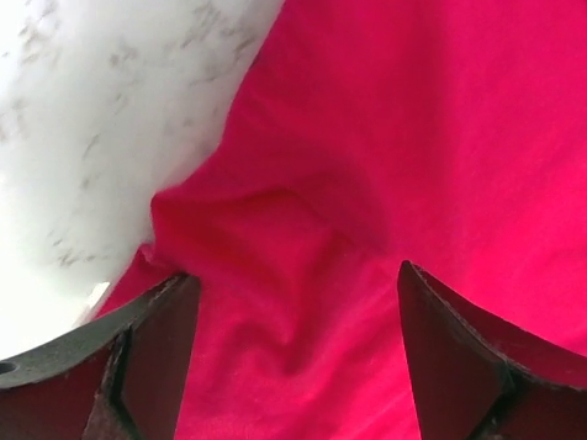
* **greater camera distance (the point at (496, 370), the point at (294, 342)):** The point at (294, 342).
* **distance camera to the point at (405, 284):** 0.14 metres.
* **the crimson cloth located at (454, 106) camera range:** 0.15 metres.
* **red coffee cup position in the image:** No red coffee cup in view.
